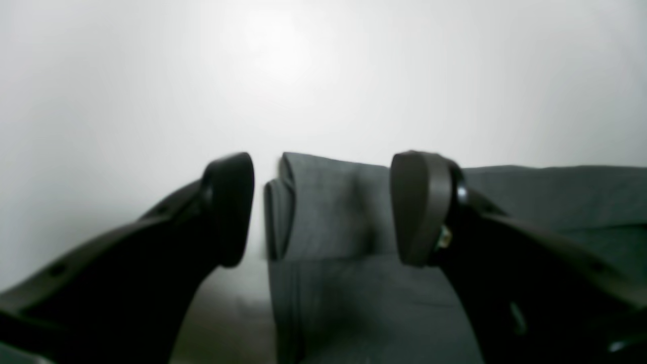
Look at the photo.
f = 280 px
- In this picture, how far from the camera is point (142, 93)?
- 129 mm
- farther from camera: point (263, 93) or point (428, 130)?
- point (428, 130)
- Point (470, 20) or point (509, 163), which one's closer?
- point (470, 20)
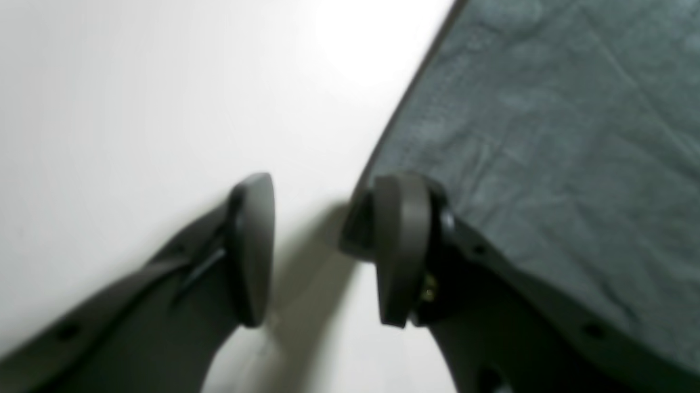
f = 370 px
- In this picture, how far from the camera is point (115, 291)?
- 67 mm
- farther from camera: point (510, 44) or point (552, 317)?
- point (510, 44)
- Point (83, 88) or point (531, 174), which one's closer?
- point (83, 88)
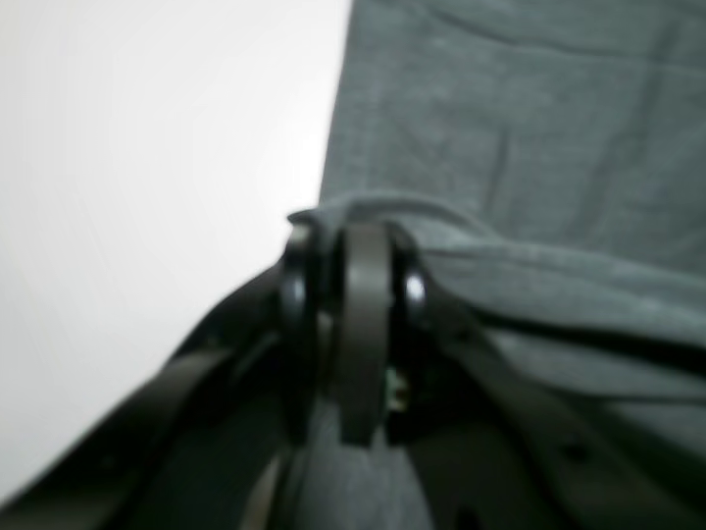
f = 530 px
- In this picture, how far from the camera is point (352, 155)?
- 204 mm
